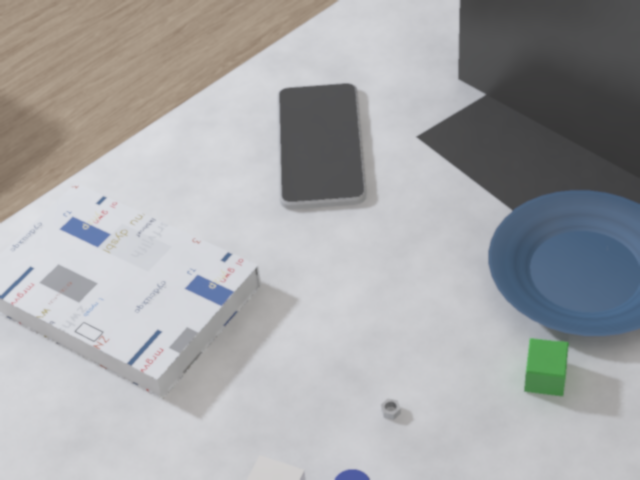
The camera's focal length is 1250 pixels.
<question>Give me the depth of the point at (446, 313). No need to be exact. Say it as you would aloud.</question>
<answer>Ninety-six centimetres</answer>
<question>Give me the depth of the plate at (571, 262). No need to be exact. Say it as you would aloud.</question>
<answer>Ninety-eight centimetres</answer>
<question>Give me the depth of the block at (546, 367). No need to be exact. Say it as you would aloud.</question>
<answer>Eighty-nine centimetres</answer>
